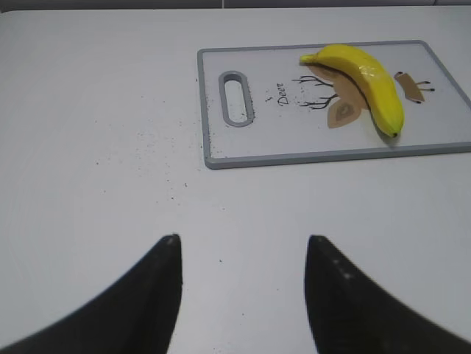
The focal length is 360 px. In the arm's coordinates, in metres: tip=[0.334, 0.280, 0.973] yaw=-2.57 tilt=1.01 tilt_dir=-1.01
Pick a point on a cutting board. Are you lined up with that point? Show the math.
Cutting board: pixel (291, 112)
Going straight down, the gripper lands: below the picture
Gap right in the picture ≈ 0.069 m
Gap up in the picture ≈ 0.294 m
Picture right, in the arm's axes = (cos(yaw), sin(yaw)) = (cos(-2.57), sin(-2.57)) = (-0.841, -0.541)
Picture up, in the arm's axes = (-sin(yaw), cos(yaw)) = (0.541, -0.841)
Move = gap right * picture right + gap up * picture up = 0.069 * (-0.841, -0.541) + 0.294 * (0.541, -0.841) = (0.101, -0.285) m
New position = tip + move = (0.334, 0.280) + (0.101, -0.285) = (0.435, -0.005) m
Length of the move = sqrt(0.101^2 + (-0.285)^2) = 0.302 m
Lined up (within 0.02 m)? 0.302 >= 0.02, so no
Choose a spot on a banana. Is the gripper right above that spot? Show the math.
Banana: pixel (347, 59)
Going straight down, the gripper lands: below the picture
Gap right in the picture ≈ 0.144 m
Gap up in the picture ≈ 0.363 m
Picture right, in the arm's axes = (cos(yaw), sin(yaw)) = (cos(-2.57), sin(-2.57)) = (-0.841, -0.541)
Picture up, in the arm's axes = (-sin(yaw), cos(yaw)) = (0.541, -0.841)
Move = gap right * picture right + gap up * picture up = 0.144 * (-0.841, -0.541) + 0.363 * (0.541, -0.841) = (0.075, -0.383) m
New position = tip + move = (0.334, 0.280) + (0.075, -0.383) = (0.409, -0.103) m
Length of the move = sqrt(0.075^2 + (-0.383)^2) = 0.390 m
Lined up (within 0.02 m)? 0.390 >= 0.02, so no
